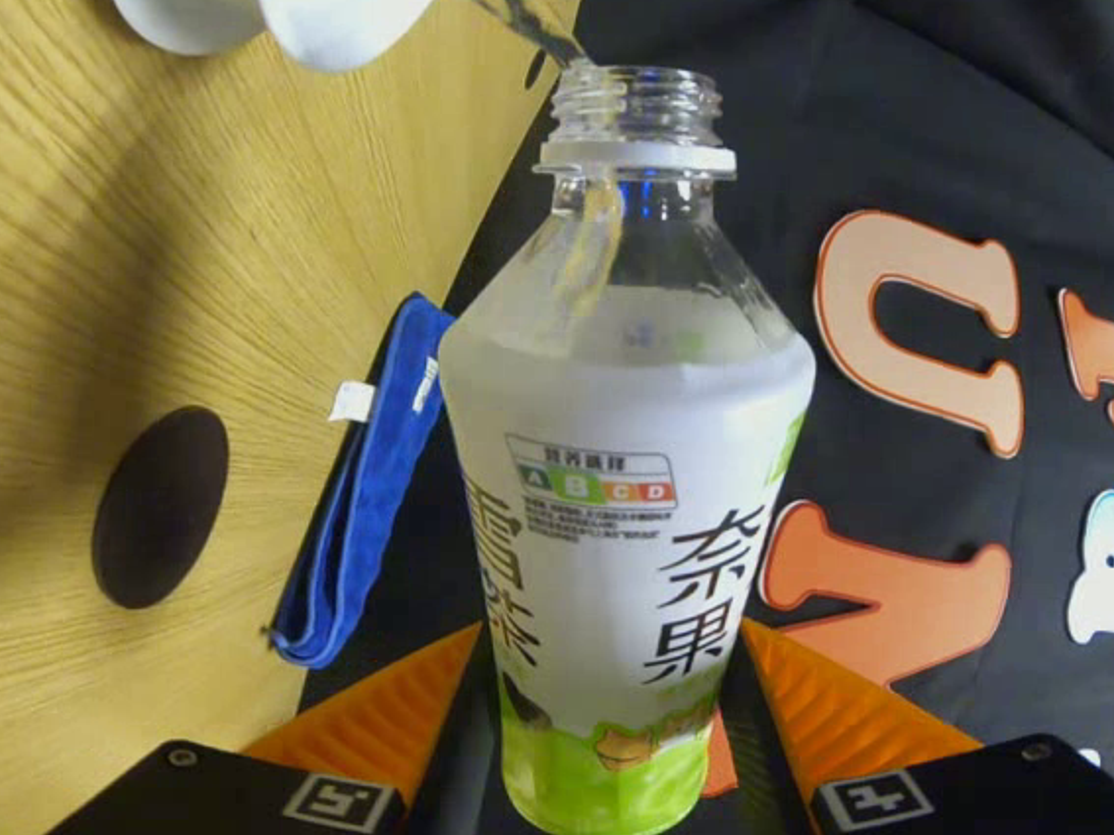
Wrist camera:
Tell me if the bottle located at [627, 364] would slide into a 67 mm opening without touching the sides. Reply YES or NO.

YES.

